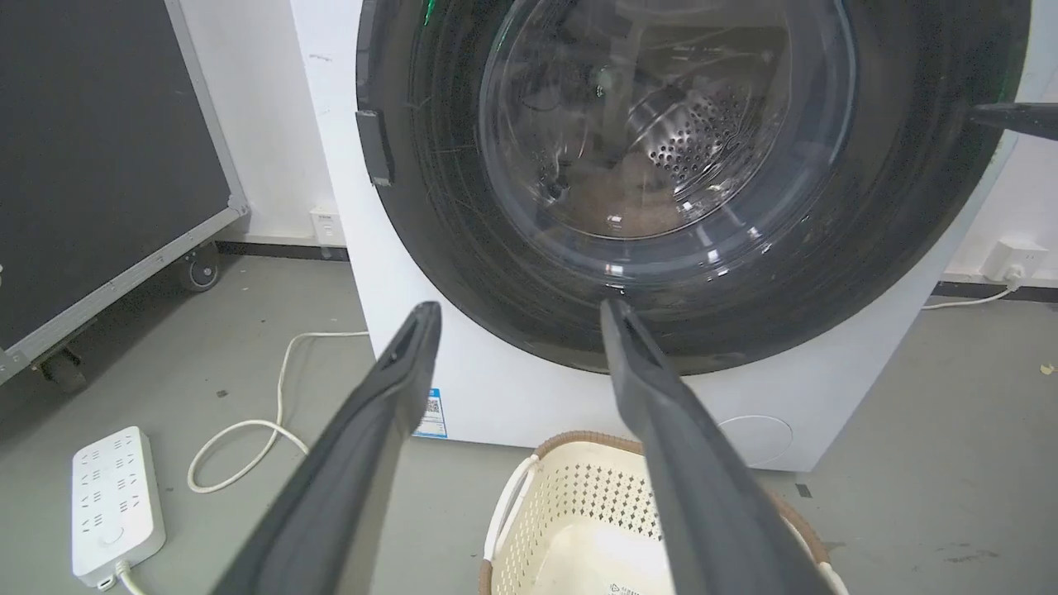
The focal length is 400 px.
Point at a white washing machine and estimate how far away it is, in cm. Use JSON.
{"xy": [714, 159], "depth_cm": 38.4}
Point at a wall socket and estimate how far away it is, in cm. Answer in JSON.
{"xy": [325, 217], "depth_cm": 104.5}
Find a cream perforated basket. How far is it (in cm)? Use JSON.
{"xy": [574, 527], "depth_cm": 52.4}
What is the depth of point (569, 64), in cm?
34.9
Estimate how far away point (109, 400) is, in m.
0.727
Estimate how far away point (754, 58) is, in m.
0.326
